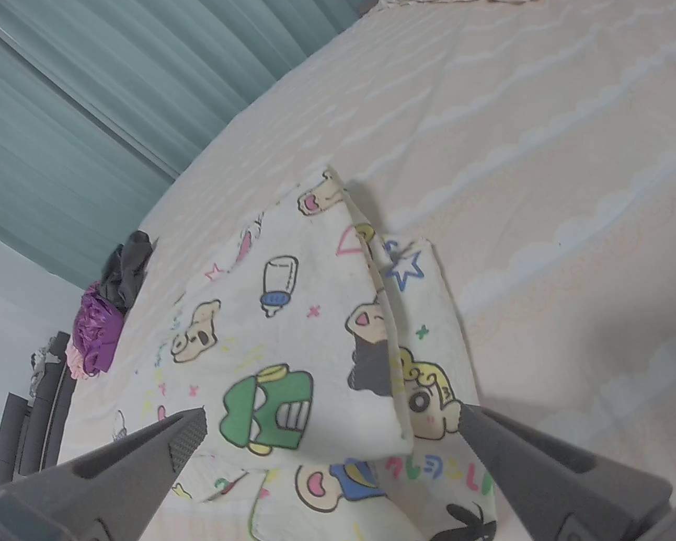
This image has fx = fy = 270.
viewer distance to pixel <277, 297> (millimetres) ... 152
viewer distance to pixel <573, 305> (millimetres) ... 99
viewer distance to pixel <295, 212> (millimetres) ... 173
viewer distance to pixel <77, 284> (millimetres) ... 1824
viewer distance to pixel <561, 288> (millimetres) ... 106
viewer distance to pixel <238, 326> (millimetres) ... 152
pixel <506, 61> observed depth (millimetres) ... 206
